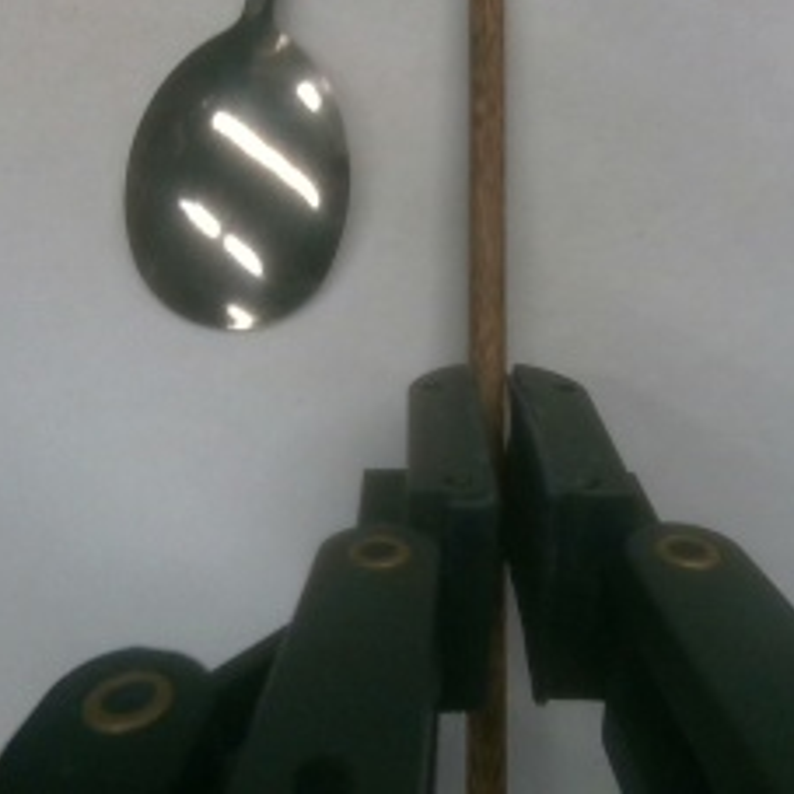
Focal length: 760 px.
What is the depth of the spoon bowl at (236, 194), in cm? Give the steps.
Real size ≈ 3.5 cm
Edge pixels: (134, 143), (344, 143)
Size in the image = 344 - 134 = 210 px
Depth = focal length * real size / size in the image = 760 * 3.5 / 210 = 12.7 cm
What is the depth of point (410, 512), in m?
0.073
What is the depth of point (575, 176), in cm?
13.2
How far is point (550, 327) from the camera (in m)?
0.124
